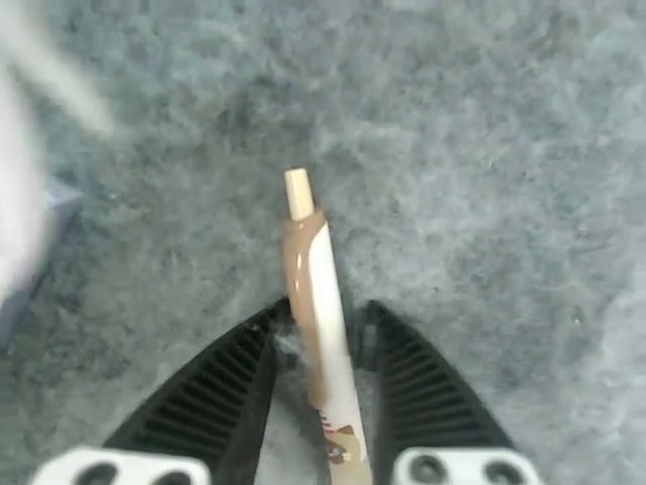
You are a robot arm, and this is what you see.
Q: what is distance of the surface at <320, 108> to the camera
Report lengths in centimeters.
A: 11.3 centimeters.
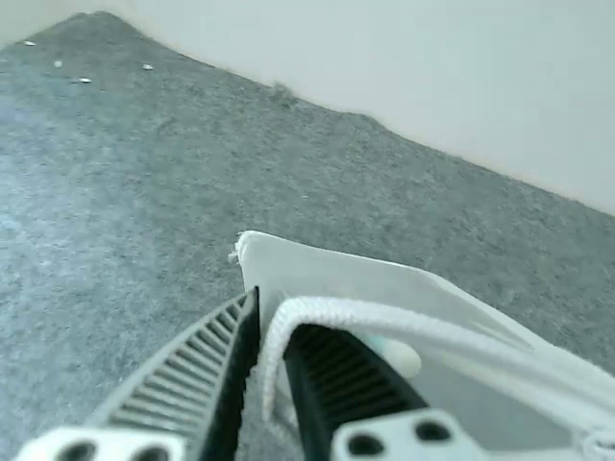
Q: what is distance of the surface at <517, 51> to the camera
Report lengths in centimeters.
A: 34.2 centimeters.
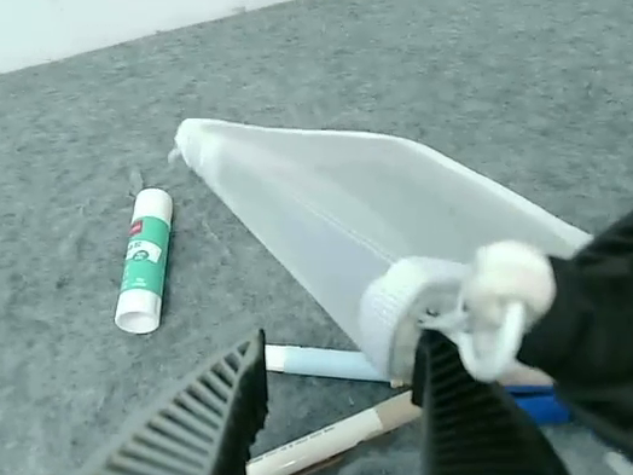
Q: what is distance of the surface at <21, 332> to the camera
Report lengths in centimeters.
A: 23.7 centimeters.
